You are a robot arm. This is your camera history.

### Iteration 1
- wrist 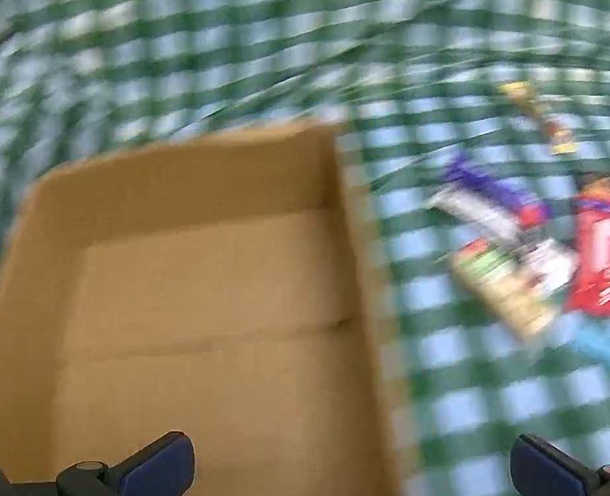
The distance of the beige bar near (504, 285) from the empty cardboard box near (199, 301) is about 26.1 cm.
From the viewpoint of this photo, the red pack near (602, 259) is 40.1 cm away.
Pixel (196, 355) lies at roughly 38.3 cm from the camera.
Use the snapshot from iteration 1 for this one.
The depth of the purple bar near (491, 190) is 46.8 cm.

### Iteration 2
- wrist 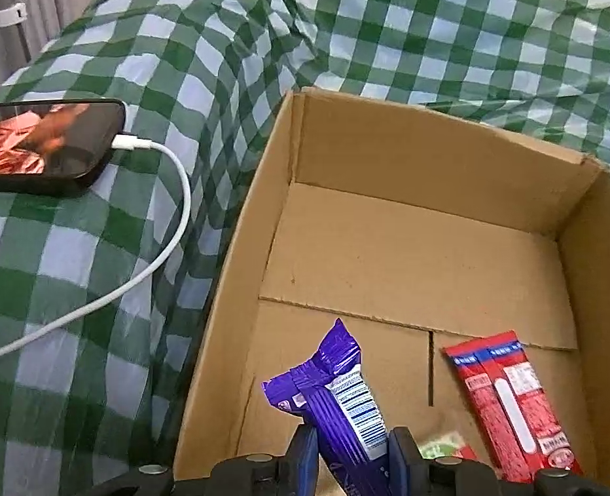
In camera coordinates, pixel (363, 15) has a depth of 57.1 cm.
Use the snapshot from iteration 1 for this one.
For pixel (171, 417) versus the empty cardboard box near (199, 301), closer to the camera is pixel (171, 417).
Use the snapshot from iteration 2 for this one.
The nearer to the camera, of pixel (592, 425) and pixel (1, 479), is pixel (1, 479).
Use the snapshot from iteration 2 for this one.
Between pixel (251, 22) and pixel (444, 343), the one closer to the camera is pixel (444, 343).
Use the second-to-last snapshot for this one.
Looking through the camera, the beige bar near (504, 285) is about 38.8 cm away.
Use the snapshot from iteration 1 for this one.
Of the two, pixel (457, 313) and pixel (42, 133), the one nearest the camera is pixel (457, 313).
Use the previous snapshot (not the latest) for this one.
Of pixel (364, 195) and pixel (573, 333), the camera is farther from pixel (364, 195).
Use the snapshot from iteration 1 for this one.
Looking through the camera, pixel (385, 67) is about 59.5 cm away.
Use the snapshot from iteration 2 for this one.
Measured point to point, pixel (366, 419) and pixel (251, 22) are 44.6 cm apart.
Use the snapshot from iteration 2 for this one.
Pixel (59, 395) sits 20.8 cm from the camera.
